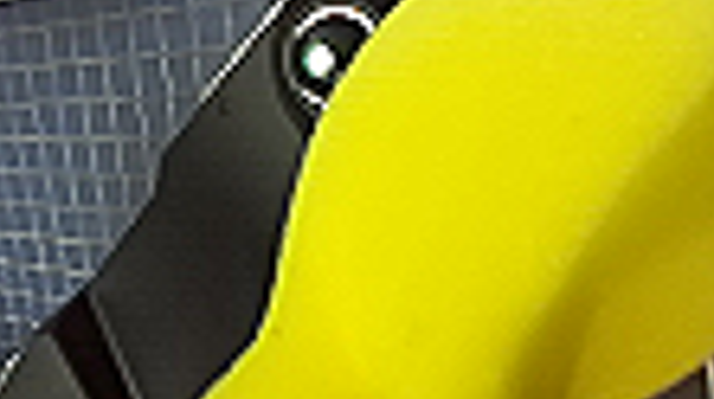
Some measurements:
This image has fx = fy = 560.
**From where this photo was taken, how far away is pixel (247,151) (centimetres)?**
About 34.6 cm.

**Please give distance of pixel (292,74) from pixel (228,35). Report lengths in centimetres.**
About 38.7 cm.

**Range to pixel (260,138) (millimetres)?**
About 339 mm.

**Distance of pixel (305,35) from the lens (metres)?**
About 0.295 m.

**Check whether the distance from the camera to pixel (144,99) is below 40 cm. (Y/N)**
N.

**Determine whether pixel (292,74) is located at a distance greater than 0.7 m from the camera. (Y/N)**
N.

